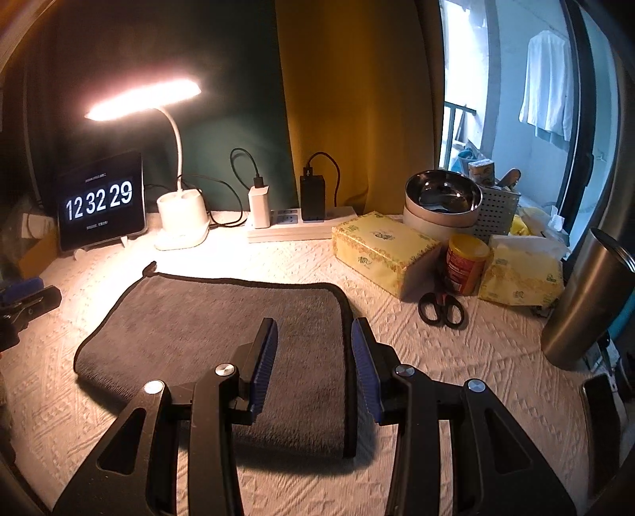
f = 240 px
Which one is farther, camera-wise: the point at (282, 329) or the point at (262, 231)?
The point at (262, 231).

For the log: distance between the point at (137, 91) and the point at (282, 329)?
312 mm.

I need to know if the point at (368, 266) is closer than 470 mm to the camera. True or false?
True.

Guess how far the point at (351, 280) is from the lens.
311 mm.

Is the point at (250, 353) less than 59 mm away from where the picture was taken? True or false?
False.

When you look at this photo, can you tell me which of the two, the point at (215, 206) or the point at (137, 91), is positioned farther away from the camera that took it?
The point at (215, 206).

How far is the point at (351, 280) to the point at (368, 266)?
29 mm.

